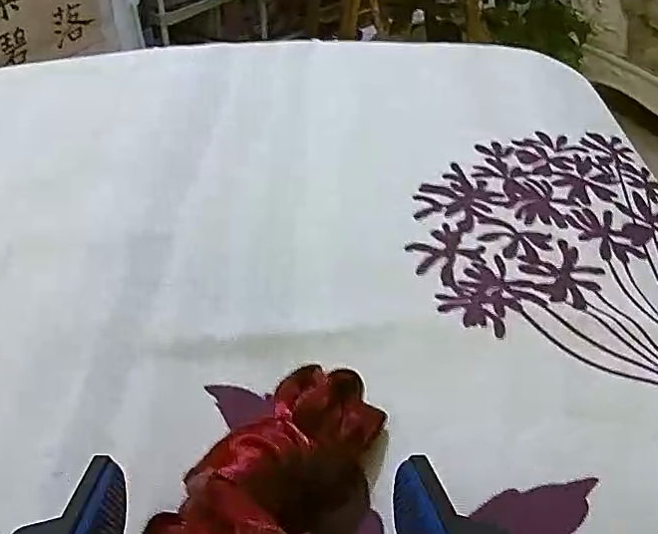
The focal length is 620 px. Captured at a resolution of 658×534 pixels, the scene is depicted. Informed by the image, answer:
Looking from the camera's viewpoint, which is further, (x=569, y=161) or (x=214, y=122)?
(x=214, y=122)

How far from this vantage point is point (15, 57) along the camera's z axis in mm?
837

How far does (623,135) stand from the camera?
246mm

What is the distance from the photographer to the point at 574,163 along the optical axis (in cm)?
22.3

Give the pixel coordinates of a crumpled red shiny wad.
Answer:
[260,503]

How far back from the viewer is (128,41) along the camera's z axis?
0.959 m

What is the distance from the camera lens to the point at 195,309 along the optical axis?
17.6cm

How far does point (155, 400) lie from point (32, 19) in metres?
0.894

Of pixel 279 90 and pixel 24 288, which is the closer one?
pixel 24 288

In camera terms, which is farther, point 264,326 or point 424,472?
point 264,326

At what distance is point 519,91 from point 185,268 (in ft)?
0.573

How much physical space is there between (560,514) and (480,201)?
0.371 feet

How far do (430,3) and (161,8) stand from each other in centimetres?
55.3

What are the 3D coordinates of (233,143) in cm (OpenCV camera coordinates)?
(-3.7, -4.9, 23.7)

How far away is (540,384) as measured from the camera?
155mm

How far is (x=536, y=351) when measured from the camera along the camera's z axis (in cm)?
16.3

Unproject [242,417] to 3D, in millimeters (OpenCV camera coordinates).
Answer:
(-21, 38, 151)

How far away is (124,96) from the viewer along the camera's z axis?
269mm
